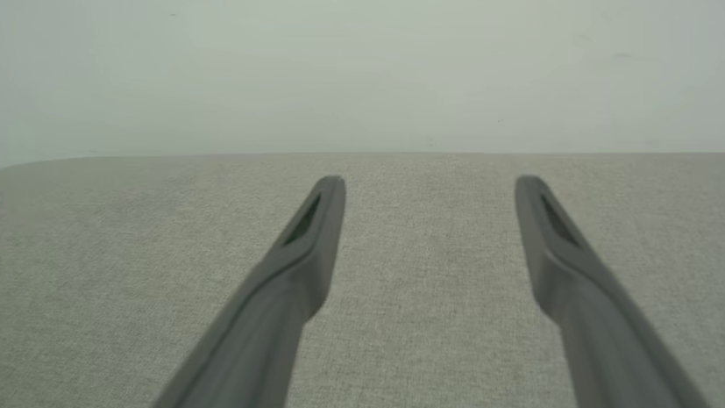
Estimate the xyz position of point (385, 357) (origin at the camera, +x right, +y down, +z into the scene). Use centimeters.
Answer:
(1.3, 8.6, 25.1)

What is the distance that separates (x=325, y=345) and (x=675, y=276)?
229mm

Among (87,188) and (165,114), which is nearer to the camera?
(87,188)

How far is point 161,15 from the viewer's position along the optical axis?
2.203ft

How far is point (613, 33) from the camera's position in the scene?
0.498 m

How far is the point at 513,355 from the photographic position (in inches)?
9.28

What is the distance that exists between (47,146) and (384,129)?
67.4 centimetres

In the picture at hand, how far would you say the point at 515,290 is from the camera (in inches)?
10.74

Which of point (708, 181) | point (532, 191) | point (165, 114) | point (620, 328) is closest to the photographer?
point (620, 328)

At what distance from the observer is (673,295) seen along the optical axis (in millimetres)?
247

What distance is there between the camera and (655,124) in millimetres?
538

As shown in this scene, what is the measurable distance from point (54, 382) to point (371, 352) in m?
0.187

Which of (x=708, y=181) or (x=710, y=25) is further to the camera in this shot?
(x=710, y=25)

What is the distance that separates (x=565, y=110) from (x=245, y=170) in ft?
1.414

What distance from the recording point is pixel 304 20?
0.610 metres

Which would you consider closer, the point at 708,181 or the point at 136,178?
the point at 708,181

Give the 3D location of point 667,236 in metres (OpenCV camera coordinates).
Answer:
(0.226, 0.026, 0.292)

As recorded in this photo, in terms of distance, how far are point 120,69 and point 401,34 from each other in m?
0.481

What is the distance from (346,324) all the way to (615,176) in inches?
11.22

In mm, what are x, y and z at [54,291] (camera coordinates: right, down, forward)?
(-227, 64, 353)

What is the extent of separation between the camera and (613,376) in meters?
0.060

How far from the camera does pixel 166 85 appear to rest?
73.5 cm

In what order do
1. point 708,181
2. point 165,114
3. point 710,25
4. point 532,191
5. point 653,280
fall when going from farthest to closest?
point 165,114 > point 710,25 > point 708,181 > point 653,280 > point 532,191
